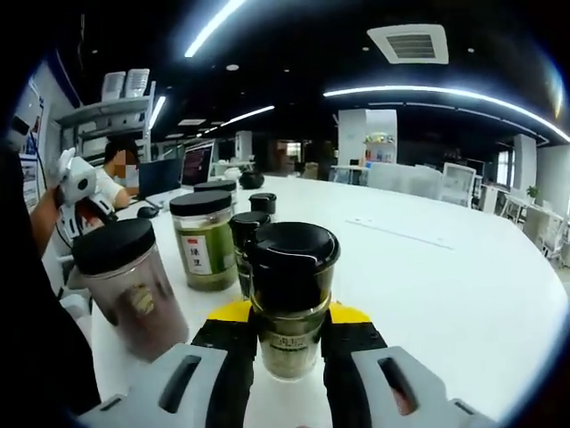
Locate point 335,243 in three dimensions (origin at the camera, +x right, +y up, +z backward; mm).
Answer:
(20, -12, -78)

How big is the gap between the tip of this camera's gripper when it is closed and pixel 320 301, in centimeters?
5.4

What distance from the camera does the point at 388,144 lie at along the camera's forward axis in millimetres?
3390

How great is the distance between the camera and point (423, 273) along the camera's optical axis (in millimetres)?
239

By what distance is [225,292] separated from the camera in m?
0.23

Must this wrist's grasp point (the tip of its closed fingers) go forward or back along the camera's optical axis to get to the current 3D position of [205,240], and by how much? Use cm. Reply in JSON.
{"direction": "forward", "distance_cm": 7.3}

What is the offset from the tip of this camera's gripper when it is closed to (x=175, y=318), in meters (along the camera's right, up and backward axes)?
(-0.116, -0.041, -0.002)

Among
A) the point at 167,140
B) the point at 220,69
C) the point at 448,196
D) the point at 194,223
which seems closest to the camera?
the point at 194,223

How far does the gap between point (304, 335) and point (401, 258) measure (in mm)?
294

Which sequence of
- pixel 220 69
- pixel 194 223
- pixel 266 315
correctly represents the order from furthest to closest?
1. pixel 220 69
2. pixel 194 223
3. pixel 266 315

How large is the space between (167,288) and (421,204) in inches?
33.49

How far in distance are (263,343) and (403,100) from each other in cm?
536.0

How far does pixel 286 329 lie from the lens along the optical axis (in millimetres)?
74

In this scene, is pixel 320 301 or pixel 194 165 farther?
pixel 194 165

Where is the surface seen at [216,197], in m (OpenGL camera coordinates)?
(-0.086, 0.021, -0.212)

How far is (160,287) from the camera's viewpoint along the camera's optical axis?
0.12m

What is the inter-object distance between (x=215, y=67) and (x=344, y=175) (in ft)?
11.37

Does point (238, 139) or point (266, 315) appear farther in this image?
point (238, 139)

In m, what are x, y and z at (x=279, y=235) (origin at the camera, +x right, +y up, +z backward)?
(-0.004, -0.009, -0.081)

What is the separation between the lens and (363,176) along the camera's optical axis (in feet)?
13.34

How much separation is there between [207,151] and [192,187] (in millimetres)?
211

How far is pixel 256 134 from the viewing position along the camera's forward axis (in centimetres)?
530.4

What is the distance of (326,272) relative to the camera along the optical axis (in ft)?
0.24

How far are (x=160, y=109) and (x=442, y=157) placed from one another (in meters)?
7.09

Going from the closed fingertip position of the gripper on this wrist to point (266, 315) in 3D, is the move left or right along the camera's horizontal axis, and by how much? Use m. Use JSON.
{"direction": "left", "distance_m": 0.021}

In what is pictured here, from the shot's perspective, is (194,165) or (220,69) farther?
(220,69)

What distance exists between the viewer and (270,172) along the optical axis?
5.61 metres
